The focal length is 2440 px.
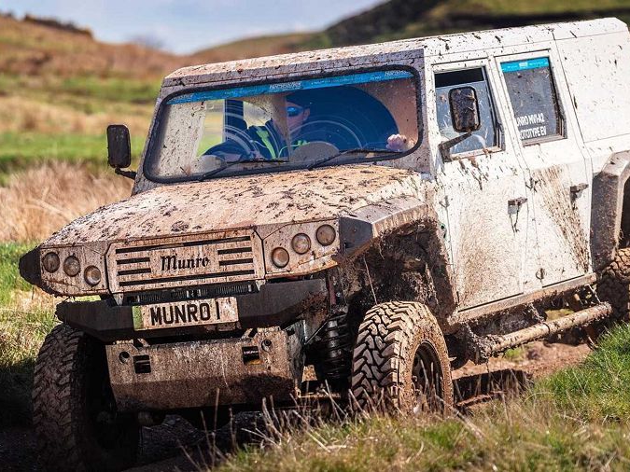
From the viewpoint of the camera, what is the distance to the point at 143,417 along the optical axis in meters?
11.7

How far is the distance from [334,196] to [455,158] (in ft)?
6.20

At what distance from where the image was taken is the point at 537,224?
577 inches

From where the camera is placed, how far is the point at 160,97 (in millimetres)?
14605

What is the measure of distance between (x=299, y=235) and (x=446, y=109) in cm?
284

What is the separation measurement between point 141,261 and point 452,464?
200 centimetres

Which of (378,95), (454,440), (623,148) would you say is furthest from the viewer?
(623,148)

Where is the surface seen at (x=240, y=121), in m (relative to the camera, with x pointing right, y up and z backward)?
(-0.43, 0.66, -14.02)

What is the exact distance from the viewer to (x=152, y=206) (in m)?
12.2

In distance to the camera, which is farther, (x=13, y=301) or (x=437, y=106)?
(x=13, y=301)

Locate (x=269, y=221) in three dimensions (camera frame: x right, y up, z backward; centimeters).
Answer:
(-21, 7, -1121)

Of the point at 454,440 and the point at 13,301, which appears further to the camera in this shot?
the point at 13,301

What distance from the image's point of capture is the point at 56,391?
1193 centimetres

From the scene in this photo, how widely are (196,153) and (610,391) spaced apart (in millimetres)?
2739

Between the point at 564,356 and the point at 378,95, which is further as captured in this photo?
the point at 564,356

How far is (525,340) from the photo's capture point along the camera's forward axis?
14541 mm

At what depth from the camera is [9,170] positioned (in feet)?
150

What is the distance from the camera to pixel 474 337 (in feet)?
45.3

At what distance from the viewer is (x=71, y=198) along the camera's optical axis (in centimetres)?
2696

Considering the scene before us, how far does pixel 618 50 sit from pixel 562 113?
1.81 meters

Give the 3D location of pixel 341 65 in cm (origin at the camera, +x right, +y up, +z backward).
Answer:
(15, 96, -1370)

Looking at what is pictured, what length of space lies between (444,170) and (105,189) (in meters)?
14.7

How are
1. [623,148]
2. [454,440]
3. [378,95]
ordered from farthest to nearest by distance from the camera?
[623,148] → [378,95] → [454,440]
